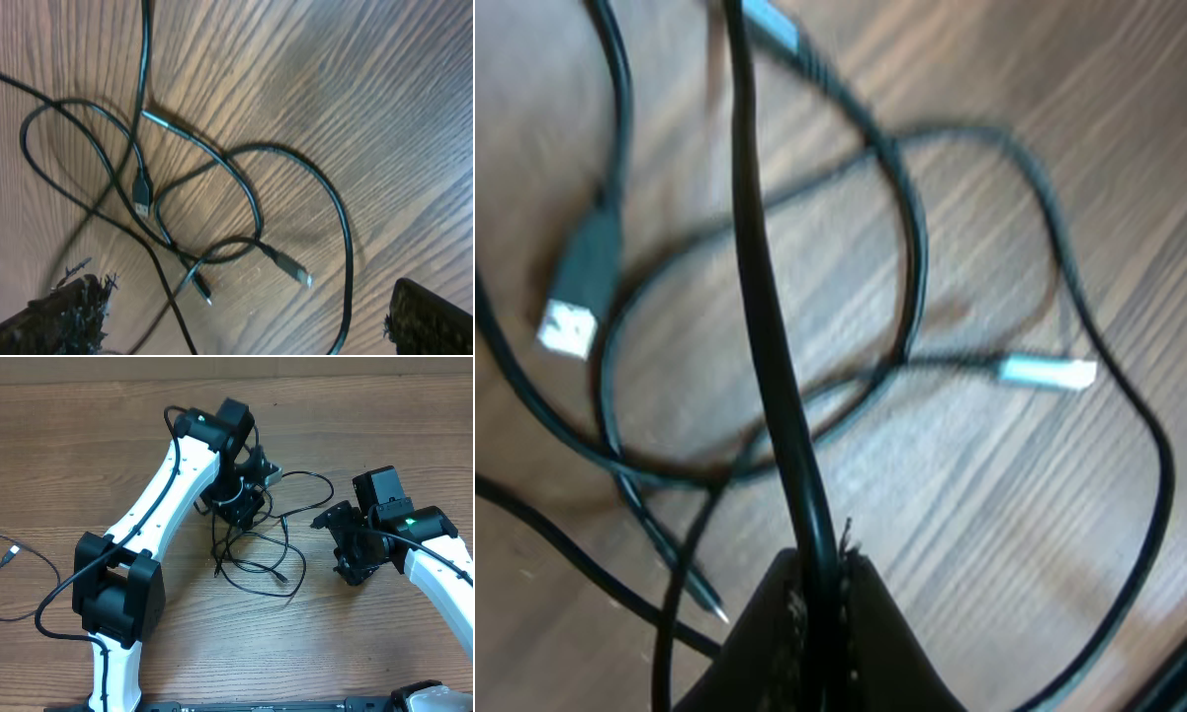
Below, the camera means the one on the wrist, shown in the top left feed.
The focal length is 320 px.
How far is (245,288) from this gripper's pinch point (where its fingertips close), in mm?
213

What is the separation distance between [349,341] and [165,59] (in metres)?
0.27

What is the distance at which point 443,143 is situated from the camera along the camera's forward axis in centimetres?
15.8

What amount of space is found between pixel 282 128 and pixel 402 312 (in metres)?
0.13

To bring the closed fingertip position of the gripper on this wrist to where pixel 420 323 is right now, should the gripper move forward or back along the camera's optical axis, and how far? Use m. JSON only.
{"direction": "back", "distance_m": 0.018}

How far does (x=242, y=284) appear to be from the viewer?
0.966ft

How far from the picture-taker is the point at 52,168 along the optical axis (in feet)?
1.08

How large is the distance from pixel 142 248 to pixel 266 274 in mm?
139

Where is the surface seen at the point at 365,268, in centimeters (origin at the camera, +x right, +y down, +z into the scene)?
(9.2, 6.5, 22.3)

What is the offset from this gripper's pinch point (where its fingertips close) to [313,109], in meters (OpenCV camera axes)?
(0.039, -0.073, 0.085)

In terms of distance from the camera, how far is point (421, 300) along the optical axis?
0.253 ft

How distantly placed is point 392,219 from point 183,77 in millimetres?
159

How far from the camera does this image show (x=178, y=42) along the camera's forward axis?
0.19 meters

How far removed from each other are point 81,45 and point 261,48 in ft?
0.45

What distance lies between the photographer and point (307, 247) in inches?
9.31

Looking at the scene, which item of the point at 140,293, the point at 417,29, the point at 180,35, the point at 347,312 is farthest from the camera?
the point at 140,293

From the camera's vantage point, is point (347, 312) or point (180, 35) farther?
point (347, 312)

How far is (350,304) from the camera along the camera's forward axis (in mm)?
247

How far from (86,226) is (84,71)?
0.19m

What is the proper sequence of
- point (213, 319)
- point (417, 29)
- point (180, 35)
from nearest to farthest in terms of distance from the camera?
point (417, 29), point (180, 35), point (213, 319)

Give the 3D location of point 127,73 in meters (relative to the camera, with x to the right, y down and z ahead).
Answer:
(-0.075, -0.072, 0.224)

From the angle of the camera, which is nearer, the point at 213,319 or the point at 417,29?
the point at 417,29

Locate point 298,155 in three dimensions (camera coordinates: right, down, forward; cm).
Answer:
(3.9, -1.3, 19.9)

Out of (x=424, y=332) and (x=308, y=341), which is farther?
(x=308, y=341)

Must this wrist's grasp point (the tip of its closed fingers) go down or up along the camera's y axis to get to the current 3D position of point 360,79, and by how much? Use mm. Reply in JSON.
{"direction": "up", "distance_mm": 85}

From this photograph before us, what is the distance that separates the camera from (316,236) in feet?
0.74

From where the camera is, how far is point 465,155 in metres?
0.16
